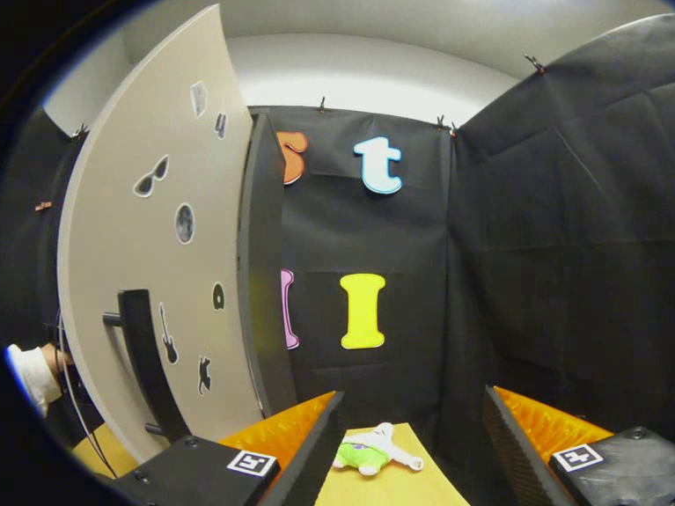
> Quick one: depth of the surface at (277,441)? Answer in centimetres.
roughly 9.0cm
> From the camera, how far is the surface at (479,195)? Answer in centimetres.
roughly 87.3cm
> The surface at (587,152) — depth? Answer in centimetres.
roughly 39.4cm
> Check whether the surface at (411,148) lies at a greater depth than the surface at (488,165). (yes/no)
yes
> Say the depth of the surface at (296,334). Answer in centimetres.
roughly 96.6cm
